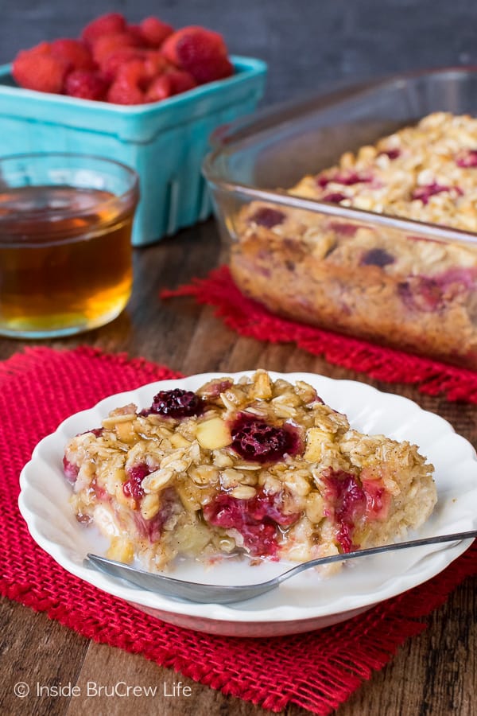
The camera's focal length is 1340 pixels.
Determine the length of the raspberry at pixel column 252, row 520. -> Approximately 23 millimetres.
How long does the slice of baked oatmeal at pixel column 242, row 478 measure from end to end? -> Around 99 millimetres long.
